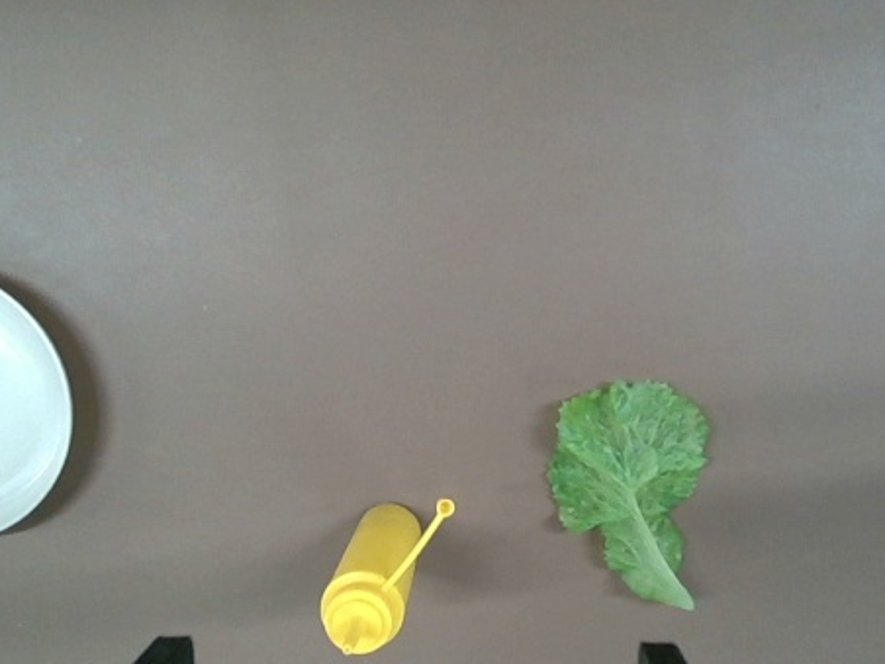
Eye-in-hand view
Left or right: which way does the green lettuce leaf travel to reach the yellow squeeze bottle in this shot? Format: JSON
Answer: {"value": "left"}
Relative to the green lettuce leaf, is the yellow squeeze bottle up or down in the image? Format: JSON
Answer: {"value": "down"}
